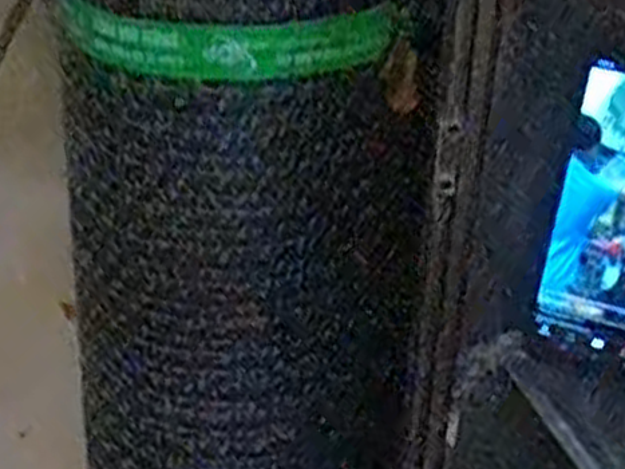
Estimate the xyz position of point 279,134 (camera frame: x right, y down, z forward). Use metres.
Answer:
(-0.019, -0.056, 0.580)

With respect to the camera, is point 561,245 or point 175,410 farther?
point 175,410

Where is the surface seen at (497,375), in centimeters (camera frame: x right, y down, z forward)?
(10.2, 7.8, 56.8)

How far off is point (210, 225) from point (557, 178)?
19.9 cm

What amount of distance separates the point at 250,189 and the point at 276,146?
2.9cm

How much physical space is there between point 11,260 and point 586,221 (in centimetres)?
144.6

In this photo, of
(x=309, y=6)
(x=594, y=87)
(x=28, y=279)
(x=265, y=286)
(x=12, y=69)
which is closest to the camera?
(x=594, y=87)

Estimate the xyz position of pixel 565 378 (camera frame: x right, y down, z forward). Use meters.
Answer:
(0.135, 0.077, 0.548)

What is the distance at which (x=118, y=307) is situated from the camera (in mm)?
656

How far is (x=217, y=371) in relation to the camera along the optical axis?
2.118 feet

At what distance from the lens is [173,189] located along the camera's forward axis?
1.938 feet

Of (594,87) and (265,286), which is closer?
(594,87)

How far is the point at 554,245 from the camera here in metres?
0.528

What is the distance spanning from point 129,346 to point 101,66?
0.182 metres

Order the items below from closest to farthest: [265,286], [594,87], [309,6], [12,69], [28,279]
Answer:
[594,87] → [309,6] → [265,286] → [28,279] → [12,69]

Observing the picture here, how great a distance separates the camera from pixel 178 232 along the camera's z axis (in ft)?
1.973

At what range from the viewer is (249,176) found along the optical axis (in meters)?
0.586

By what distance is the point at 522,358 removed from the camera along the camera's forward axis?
0.560m

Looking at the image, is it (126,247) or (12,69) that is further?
(12,69)

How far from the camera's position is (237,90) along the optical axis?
55.8cm

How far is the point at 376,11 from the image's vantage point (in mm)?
573

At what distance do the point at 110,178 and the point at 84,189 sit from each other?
4.4cm

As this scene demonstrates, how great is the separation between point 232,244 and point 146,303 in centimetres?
7.4
